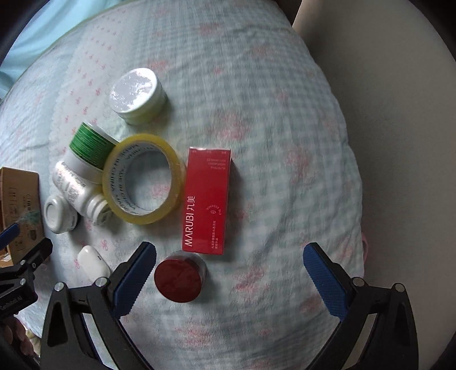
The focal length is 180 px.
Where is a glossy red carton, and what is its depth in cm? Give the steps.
Location: (206, 199)
Edge pixels: (201, 253), (210, 148)
Apparent span = √((210 - 201)² + (253 - 148)²) = 105 px
Real span ≈ 10.9 cm
Depth = focal length · real span / apparent span = 180 · 10.9 / 105 = 18.7 cm
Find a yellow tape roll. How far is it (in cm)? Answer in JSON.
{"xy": [143, 179], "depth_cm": 21.1}
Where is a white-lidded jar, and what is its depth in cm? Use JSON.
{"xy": [138, 95], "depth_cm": 17.2}
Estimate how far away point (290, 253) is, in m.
0.222
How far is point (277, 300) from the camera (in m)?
0.218
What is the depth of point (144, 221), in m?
0.175
